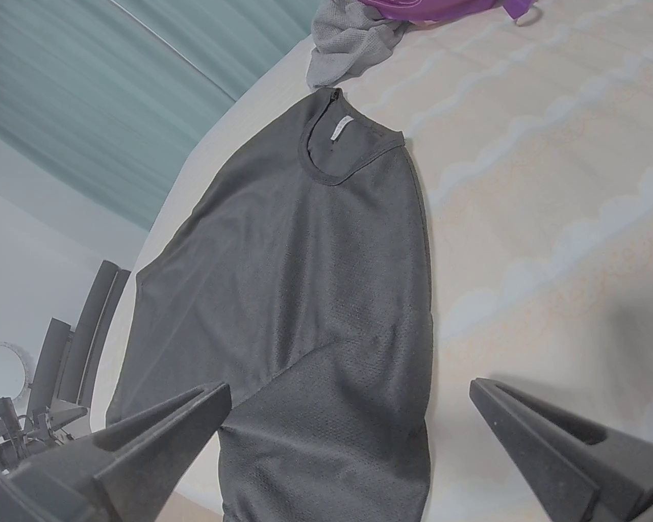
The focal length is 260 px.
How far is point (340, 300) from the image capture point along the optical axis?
0.519ft

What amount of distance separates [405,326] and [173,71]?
188.1cm

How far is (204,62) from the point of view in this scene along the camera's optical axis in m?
1.241

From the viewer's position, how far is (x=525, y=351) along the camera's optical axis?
0.087m

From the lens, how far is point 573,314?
78mm

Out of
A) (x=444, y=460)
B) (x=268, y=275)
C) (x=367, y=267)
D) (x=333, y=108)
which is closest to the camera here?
(x=444, y=460)

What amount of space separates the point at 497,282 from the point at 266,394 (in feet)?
0.467

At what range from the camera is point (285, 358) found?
0.540ft

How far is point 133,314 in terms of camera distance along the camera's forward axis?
52.1cm

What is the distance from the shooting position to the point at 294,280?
0.195m

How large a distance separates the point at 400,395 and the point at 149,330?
0.440 m

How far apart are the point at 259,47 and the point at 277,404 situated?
174.2 cm

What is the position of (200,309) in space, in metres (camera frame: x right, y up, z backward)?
(-0.144, -0.055, -0.283)

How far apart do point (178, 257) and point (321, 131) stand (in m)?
0.348

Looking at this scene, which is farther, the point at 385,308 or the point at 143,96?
the point at 143,96

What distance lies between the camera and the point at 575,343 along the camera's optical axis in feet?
0.241

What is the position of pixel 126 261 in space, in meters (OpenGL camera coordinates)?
(-1.787, -0.016, -2.042)

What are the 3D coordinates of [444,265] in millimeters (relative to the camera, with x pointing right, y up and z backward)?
(62, -2, -131)

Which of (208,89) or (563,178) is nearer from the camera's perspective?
(563,178)

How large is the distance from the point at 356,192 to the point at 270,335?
12.2cm

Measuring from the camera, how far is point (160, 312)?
0.381 m

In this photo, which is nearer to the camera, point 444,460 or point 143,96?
point 444,460

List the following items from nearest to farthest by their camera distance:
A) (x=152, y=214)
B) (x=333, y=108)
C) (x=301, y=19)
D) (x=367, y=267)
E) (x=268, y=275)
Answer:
(x=367, y=267) → (x=268, y=275) → (x=333, y=108) → (x=301, y=19) → (x=152, y=214)
